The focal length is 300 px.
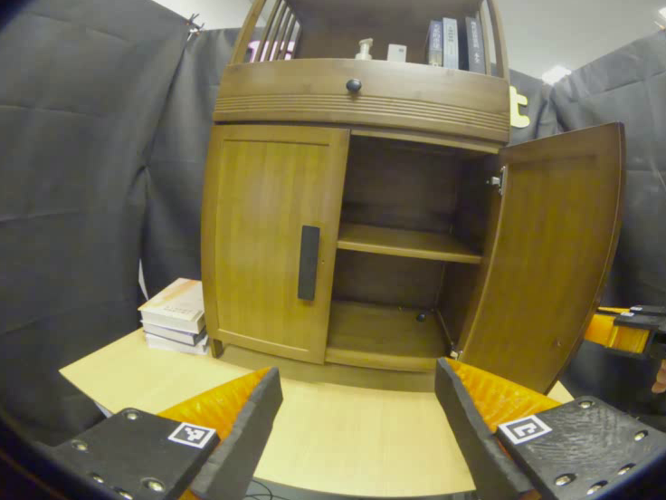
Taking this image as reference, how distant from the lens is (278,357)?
750mm

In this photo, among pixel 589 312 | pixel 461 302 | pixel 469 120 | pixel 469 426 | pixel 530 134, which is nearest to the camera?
pixel 469 426

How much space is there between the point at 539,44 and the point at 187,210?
6.563 ft

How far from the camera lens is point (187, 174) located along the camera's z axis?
111.2cm

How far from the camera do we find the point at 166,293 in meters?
0.785

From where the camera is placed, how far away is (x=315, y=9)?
24.38 inches

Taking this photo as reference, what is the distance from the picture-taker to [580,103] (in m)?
0.804

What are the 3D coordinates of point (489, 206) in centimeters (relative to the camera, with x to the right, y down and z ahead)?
(31.8, -9.6, 51.7)

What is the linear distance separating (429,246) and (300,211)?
0.272 metres

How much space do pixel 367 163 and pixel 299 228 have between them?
485mm

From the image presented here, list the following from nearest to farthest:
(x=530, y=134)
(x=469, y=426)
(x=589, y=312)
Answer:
(x=469, y=426)
(x=589, y=312)
(x=530, y=134)

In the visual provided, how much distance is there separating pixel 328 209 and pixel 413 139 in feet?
0.716

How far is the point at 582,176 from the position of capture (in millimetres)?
240

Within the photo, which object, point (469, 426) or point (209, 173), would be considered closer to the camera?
point (469, 426)

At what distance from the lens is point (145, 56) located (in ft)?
2.524

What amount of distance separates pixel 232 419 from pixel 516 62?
1636mm

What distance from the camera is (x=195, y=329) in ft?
2.189

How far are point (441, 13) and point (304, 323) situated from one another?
103.7 centimetres

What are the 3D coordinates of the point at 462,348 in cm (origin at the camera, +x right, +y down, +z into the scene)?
(27.2, 24.7, 54.3)

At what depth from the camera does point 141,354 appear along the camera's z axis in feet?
2.068

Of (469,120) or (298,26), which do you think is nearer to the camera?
(469,120)

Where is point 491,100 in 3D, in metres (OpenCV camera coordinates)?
(0.312, -0.329, 0.434)

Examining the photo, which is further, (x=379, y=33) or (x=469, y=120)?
(x=379, y=33)
